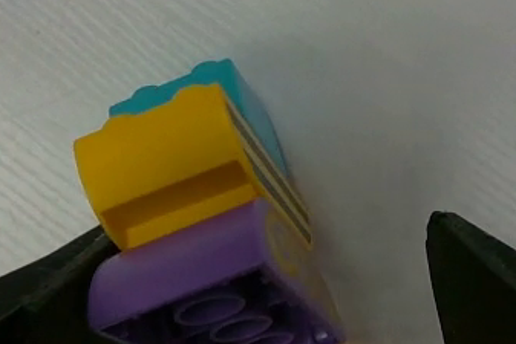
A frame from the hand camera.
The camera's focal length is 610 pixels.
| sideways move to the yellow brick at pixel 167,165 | left by 2.1 cm |
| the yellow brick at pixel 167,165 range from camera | 11.1 cm |
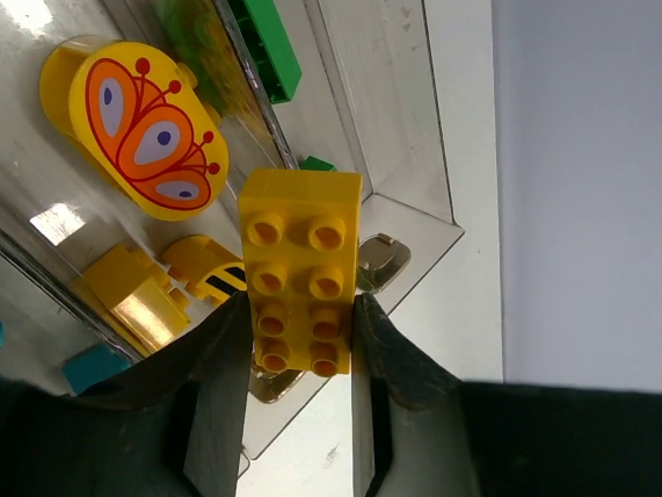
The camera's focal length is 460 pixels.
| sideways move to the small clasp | right by 4.3 cm |
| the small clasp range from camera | 25.3 cm |
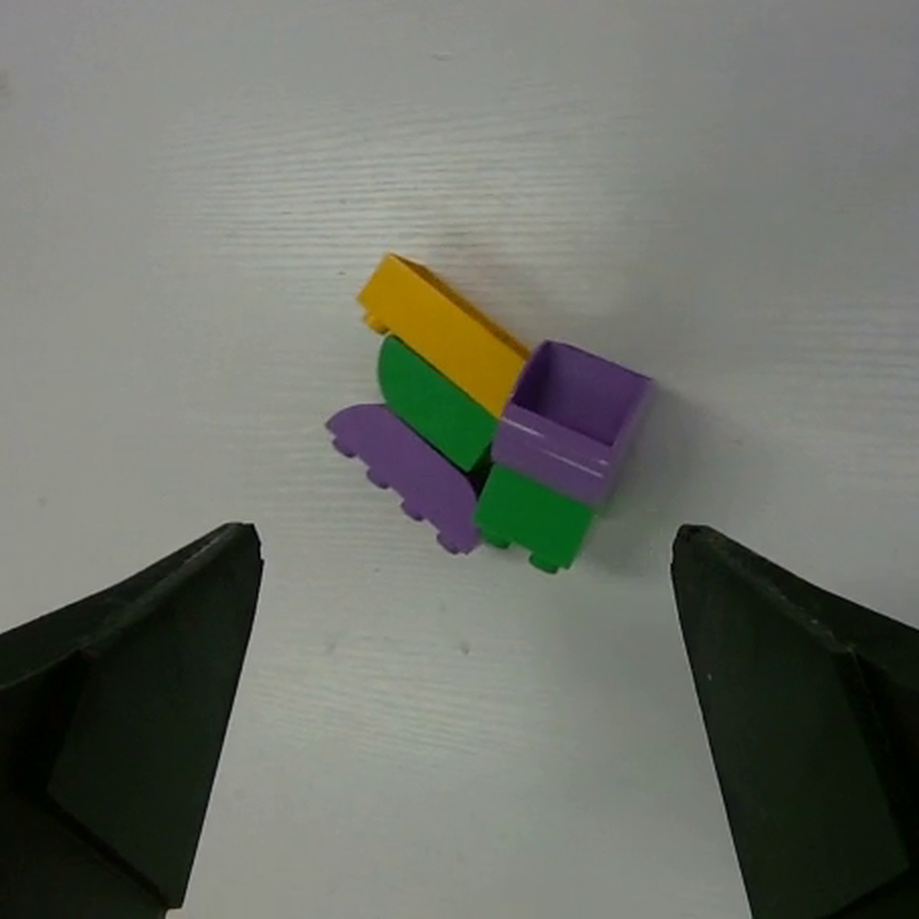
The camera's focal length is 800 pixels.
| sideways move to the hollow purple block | right by 2.8 cm |
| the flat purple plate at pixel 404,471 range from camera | 25.0 cm |
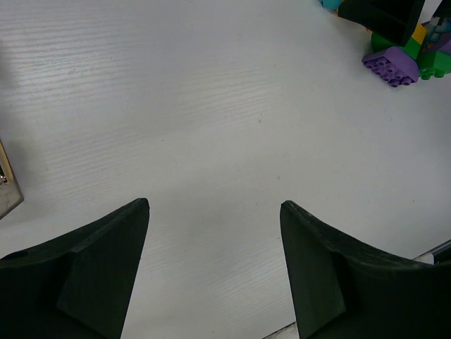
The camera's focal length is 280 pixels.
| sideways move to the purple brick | right by 19.9 cm |
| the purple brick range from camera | 31.4 cm |
